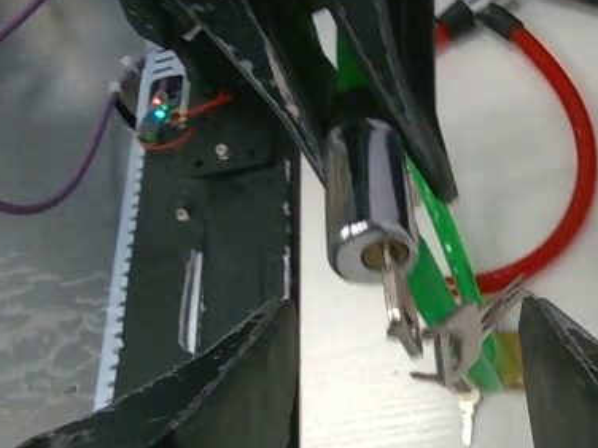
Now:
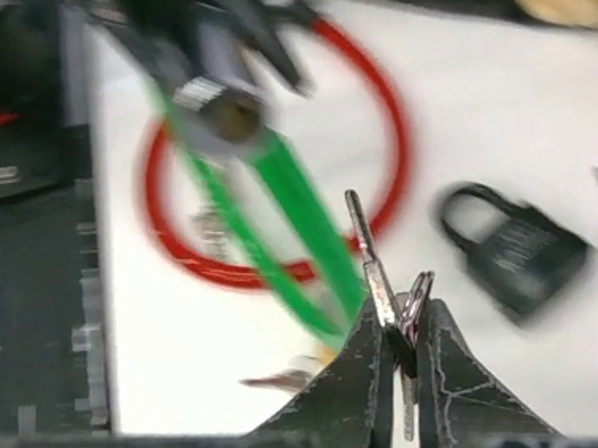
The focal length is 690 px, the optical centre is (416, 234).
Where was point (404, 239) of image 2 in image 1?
[574, 261]
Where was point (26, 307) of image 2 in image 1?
[233, 274]
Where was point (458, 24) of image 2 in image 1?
out of view
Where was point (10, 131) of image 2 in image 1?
[229, 110]
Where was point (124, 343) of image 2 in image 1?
[311, 320]
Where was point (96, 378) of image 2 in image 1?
[285, 347]
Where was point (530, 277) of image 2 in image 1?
out of view
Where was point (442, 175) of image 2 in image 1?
out of view
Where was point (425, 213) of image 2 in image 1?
out of view
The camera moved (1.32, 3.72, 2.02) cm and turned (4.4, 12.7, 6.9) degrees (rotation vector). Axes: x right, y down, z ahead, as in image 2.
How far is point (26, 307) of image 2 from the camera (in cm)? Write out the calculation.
Same point in image 1: (233, 274)
Lens distortion: small
Without the rotation = (233, 274) rotated by (-4.4, -12.7, -6.9) degrees = (64, 367)
Shift in y = 367 - 307 = 60 px
Pixels from centre = 367 - 234 = 133 px
Depth = (focal length * move down - pixels from centre * move ahead) / shift = (690 * 3.72 - 133 * 2.02) / 60 = (2566.8 - 268.66) / 60 = 2298.14 / 60 = 38.3 cm
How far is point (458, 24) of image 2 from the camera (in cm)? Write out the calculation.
Same point in image 1: out of view, so can't triangulate
Estimated depth ≈ 48.5 cm
